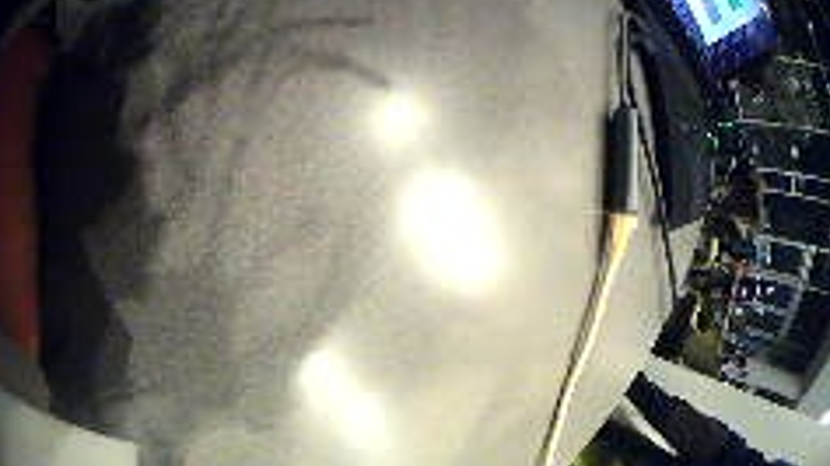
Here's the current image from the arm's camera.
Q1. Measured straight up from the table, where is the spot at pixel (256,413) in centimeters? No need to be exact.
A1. Around 0 cm

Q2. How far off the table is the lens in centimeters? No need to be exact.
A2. Around 8 cm

